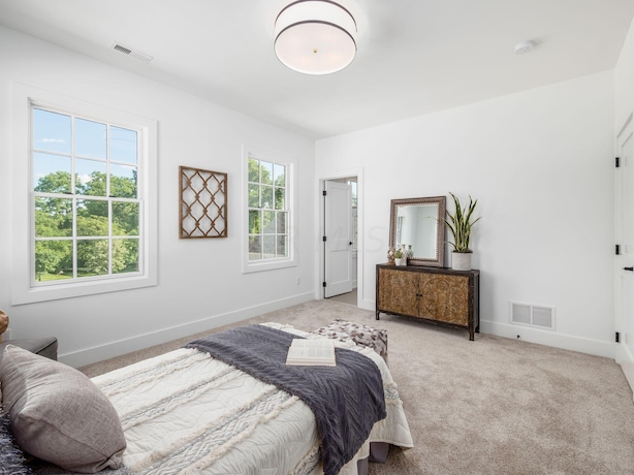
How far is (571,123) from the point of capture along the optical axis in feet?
10.2

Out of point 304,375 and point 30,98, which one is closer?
point 304,375

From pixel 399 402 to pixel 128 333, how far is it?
265 centimetres

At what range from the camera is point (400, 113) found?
4.01 m

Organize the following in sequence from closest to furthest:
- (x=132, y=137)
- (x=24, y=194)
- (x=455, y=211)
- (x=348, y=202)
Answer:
1. (x=24, y=194)
2. (x=132, y=137)
3. (x=455, y=211)
4. (x=348, y=202)

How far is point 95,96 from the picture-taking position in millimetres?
2796

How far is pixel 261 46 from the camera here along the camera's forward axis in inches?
101

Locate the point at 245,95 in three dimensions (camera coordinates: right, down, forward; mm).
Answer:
(-803, -1591, 3496)

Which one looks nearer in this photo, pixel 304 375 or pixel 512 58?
pixel 304 375

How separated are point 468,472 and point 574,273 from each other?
253 centimetres

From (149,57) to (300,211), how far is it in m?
2.79

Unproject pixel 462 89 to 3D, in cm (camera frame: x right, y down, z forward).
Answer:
(156, -159, 333)

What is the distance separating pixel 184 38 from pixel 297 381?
265 cm

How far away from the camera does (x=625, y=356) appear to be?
253cm

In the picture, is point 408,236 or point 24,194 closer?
point 24,194

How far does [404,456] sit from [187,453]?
1.22 meters

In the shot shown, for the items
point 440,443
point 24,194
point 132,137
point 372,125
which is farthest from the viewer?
point 372,125

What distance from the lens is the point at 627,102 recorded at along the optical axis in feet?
8.02

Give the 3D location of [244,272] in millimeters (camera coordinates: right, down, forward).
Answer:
(-956, 456, 4095)

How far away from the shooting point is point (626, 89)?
248 cm

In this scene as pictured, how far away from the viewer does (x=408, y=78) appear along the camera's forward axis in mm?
3095

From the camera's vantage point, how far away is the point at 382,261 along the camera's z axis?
4504mm

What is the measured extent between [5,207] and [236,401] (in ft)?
8.14
